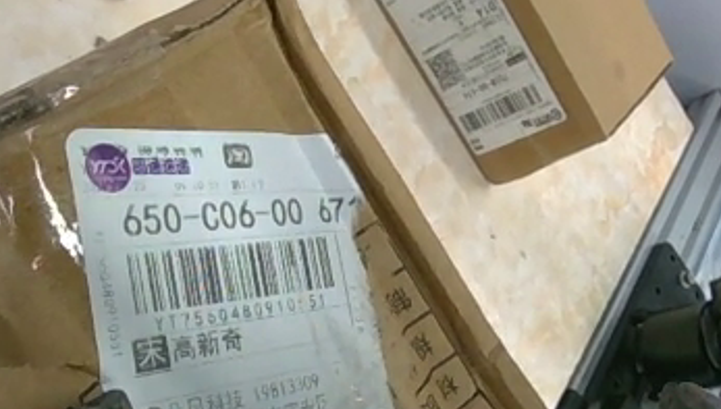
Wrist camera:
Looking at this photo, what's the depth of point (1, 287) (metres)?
0.139
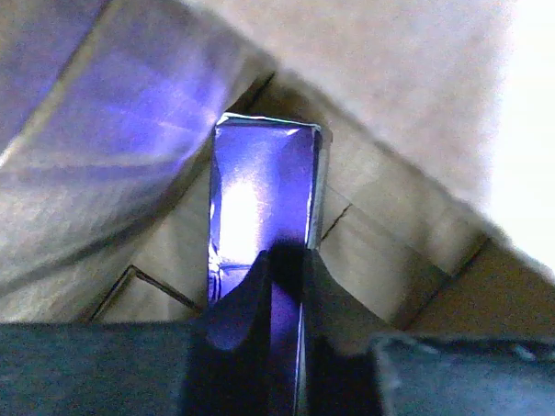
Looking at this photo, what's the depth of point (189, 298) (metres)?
0.220
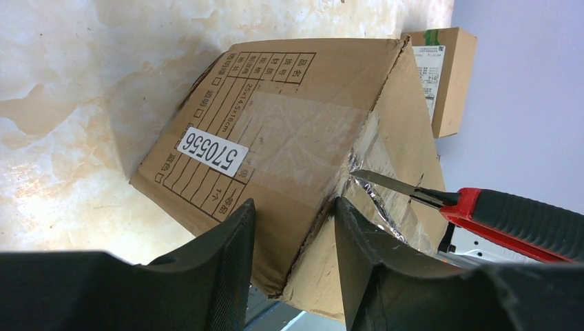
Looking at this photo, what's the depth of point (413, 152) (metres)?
0.194
